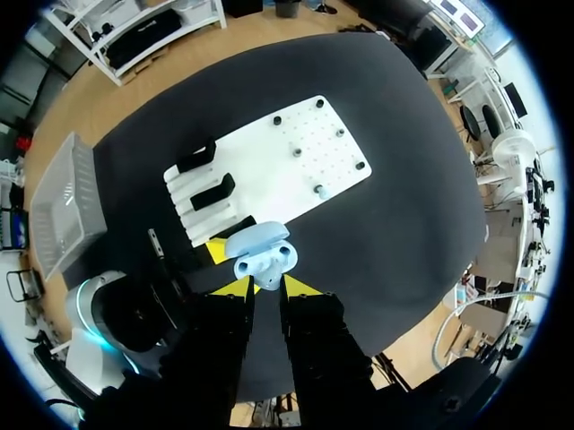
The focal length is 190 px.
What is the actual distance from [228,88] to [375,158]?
0.283m

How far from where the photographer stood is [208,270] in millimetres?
263

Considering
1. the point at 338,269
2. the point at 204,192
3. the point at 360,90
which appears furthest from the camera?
the point at 360,90

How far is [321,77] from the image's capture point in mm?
286

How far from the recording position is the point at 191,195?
26.3 centimetres

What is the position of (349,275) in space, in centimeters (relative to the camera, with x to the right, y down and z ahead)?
(11.5, 10.2, 26.5)

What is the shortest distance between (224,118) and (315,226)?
0.728 feet

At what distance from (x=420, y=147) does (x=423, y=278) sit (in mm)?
257

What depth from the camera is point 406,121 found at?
0.285m

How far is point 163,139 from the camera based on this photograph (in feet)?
0.899

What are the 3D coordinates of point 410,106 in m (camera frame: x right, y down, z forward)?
(0.294, -0.225, 0.288)

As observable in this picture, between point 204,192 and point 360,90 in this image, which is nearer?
point 204,192

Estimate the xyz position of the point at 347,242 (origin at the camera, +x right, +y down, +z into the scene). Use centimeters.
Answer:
(10.9, 5.0, 26.8)

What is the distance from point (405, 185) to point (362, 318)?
242mm

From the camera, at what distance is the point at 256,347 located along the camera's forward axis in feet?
0.834

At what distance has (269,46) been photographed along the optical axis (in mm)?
291

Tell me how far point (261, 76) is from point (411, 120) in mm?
311

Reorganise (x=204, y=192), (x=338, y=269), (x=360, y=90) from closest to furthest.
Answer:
(x=204, y=192)
(x=338, y=269)
(x=360, y=90)

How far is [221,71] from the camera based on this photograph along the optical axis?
11.23 inches

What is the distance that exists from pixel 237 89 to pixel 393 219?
0.348m

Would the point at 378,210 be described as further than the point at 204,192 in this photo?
Yes

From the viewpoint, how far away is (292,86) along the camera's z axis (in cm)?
28.3
